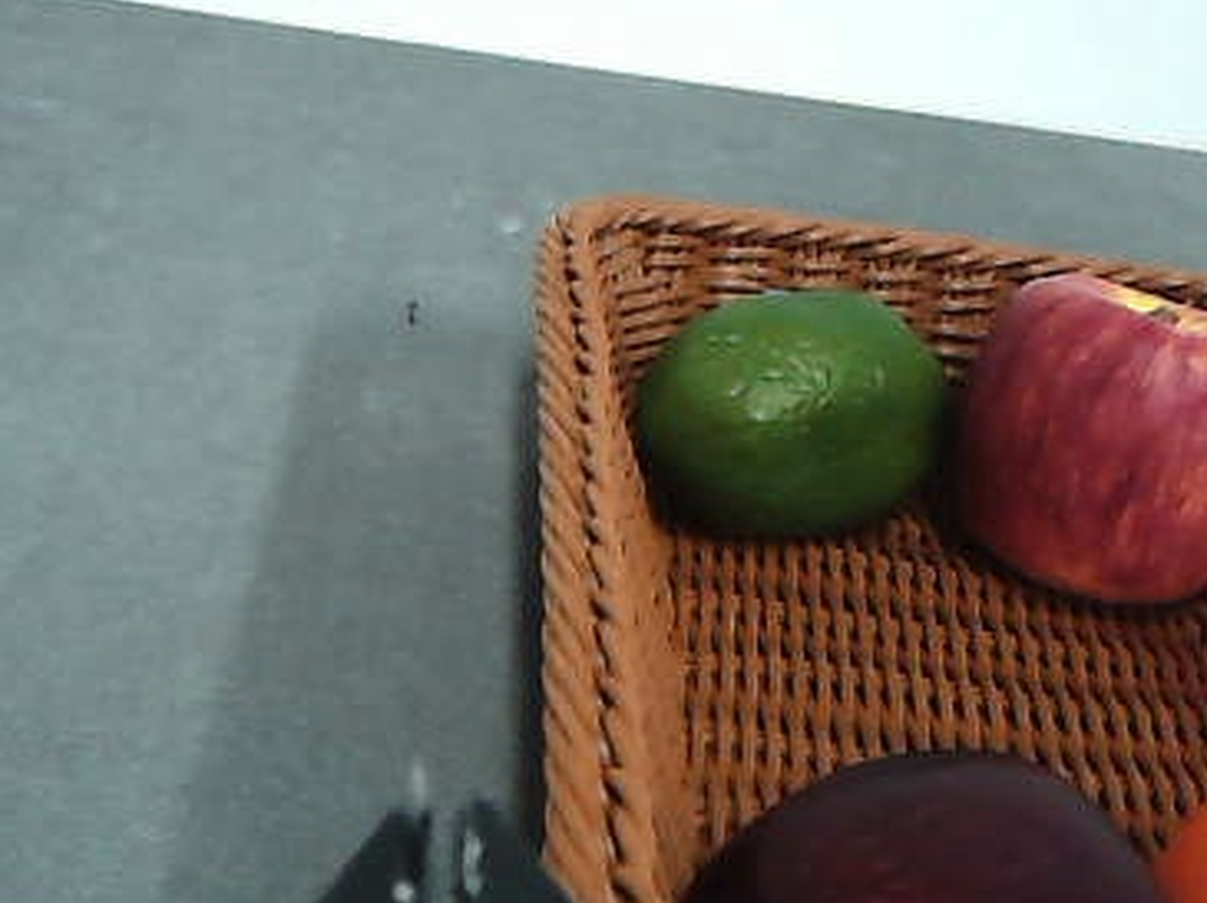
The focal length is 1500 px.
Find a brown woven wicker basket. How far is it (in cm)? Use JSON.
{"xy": [719, 673], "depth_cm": 32.0}
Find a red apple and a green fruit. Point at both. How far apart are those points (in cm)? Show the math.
Red apple: at (1129, 425), depth ≈ 32.3 cm
Green fruit: at (791, 408), depth ≈ 33.4 cm
Difference across the image ≈ 7.0 cm
Depth difference = 33.4 - 32.3 = 1.1 cm
Distance = √(difference across the image² + depth difference²) = √(7.0² + 1.1²) = 7.1 cm
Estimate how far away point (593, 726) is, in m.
0.223
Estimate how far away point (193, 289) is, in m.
0.469
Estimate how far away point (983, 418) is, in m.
0.348
